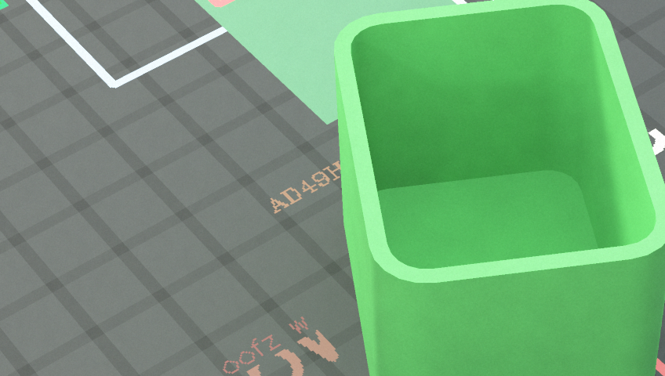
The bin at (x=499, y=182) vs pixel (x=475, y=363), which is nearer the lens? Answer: pixel (x=475, y=363)
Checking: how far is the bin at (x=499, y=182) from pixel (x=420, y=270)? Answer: roughly 13.2 cm
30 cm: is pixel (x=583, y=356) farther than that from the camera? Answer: yes
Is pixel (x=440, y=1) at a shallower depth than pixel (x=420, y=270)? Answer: no
